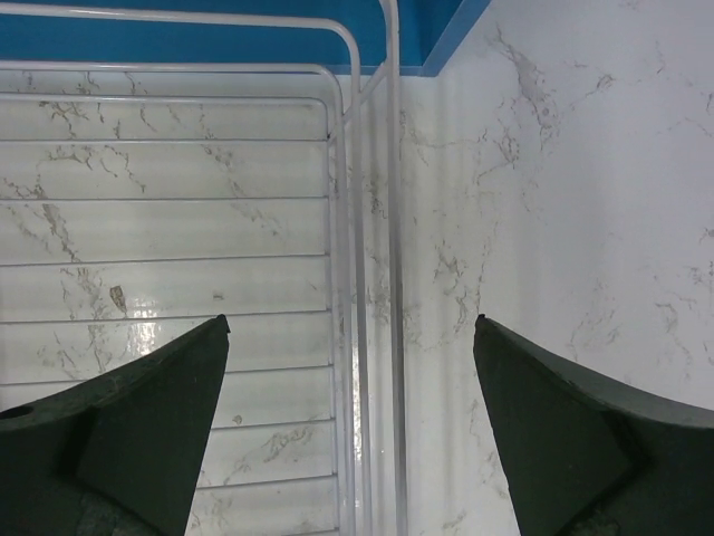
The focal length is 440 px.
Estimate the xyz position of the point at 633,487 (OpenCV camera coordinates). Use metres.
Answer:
(0.042, 0.033, 0.065)

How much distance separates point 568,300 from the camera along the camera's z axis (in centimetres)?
26.7

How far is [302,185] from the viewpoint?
0.25 meters

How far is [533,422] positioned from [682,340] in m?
0.24

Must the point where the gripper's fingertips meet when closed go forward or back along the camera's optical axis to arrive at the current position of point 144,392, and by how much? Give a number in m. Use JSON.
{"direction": "back", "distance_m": 0.057}

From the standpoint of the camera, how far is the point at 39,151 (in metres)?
0.23

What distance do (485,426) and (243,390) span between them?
0.482ft

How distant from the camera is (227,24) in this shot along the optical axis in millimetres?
231

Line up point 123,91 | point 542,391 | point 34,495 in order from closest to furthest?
point 34,495
point 542,391
point 123,91

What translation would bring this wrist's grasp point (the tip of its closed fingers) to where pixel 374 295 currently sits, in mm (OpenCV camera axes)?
(13, -5, 106)

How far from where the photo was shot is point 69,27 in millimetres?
224

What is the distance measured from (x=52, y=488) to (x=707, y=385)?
0.35m

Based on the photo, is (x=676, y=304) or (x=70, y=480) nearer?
(x=70, y=480)

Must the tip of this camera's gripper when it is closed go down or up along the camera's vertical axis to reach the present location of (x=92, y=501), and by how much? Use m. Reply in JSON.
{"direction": "down", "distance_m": 0.019}

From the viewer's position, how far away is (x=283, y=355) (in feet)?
0.82

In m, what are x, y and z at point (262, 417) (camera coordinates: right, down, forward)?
(-0.053, 0.085, 0.251)

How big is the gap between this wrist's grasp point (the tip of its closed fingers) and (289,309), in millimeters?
107

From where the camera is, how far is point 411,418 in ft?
0.85

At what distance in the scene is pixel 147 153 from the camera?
0.24 metres

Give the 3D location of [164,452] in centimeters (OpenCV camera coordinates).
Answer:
(-4.4, 4.3, 10.0)

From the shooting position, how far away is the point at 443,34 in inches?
7.98

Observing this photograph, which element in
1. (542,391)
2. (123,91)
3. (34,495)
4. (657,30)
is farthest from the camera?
(657,30)

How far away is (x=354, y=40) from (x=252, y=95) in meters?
0.06

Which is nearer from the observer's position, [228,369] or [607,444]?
[607,444]

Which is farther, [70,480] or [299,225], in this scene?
[299,225]

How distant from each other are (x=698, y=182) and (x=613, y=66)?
0.302 feet

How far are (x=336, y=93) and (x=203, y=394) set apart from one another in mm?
185
